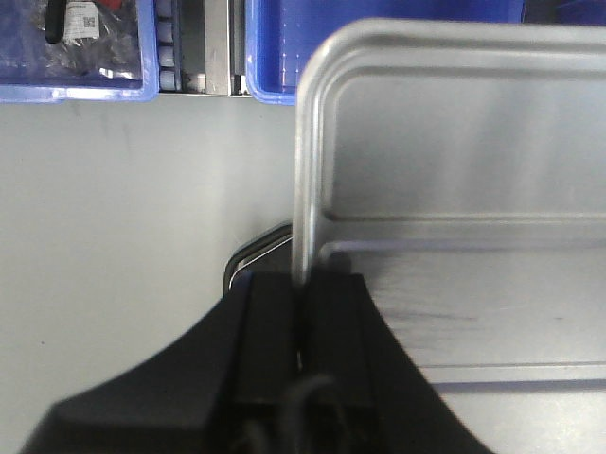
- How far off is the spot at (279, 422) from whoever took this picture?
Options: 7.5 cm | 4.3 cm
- 7.5 cm
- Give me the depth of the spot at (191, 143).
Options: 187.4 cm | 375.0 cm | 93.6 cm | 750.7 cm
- 93.6 cm
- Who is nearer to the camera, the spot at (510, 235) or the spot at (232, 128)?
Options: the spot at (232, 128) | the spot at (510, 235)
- the spot at (510, 235)
